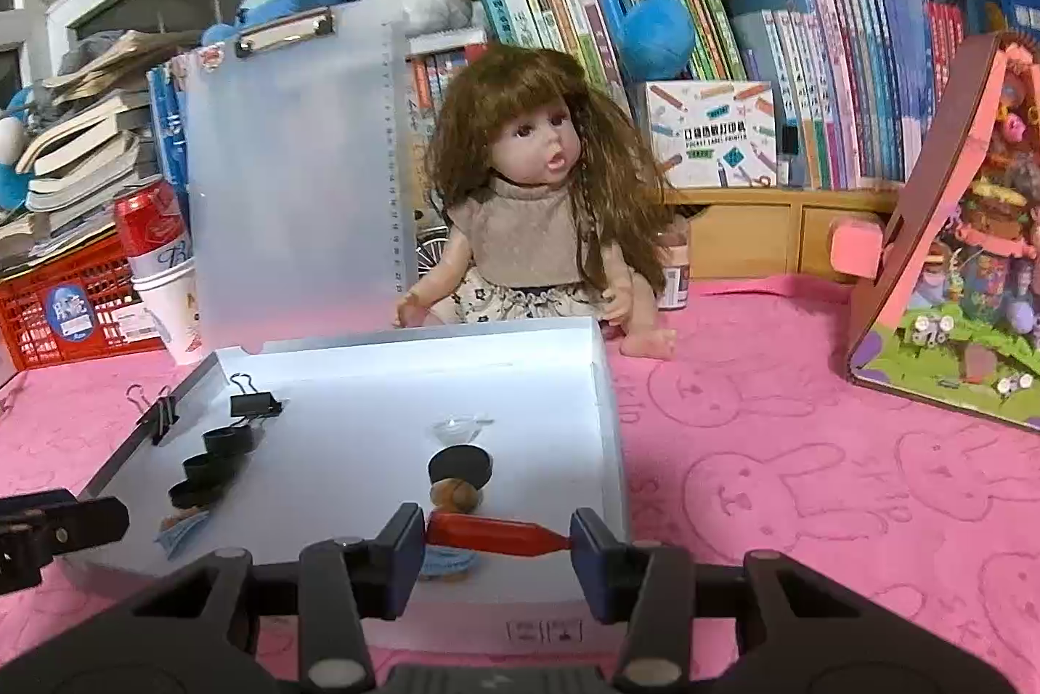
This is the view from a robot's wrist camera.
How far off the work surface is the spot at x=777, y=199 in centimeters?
8.3
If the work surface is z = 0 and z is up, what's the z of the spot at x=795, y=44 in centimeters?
22.6
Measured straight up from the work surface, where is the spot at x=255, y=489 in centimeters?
0.0
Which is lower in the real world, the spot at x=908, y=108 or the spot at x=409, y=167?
spot at x=409, y=167
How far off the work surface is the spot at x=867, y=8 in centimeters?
28.0
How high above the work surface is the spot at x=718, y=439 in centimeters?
0.0
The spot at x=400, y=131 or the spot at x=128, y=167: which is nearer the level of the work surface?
spot at x=400, y=131
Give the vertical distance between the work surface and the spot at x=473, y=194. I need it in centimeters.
10.8
